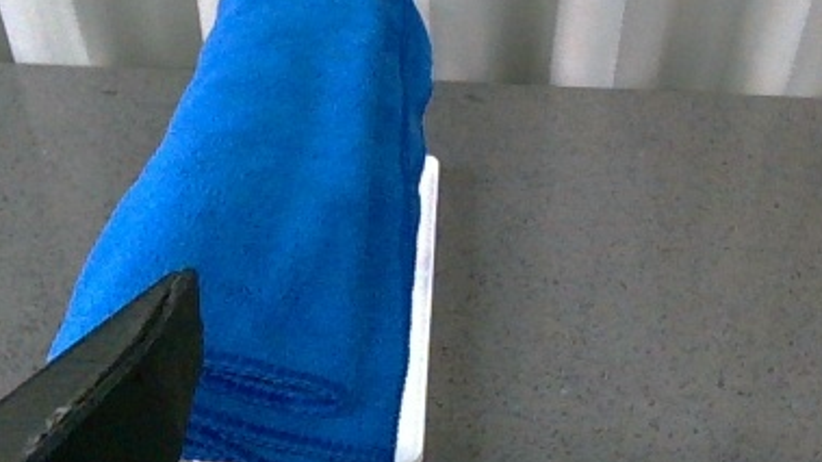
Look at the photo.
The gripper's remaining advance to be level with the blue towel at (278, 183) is 20.1 cm.
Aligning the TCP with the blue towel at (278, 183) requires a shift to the left.
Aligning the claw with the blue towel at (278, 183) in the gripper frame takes 8.1 cm left and 11.7 cm down.
